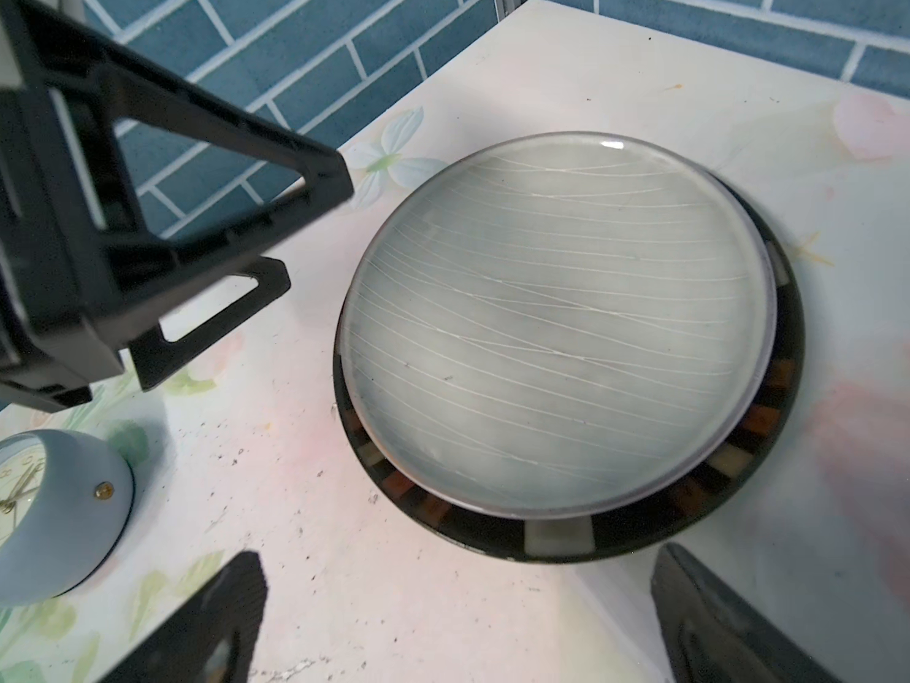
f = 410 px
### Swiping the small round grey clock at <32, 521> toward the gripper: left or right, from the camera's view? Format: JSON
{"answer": "right"}

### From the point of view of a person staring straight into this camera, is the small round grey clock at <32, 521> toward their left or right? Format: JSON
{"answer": "right"}

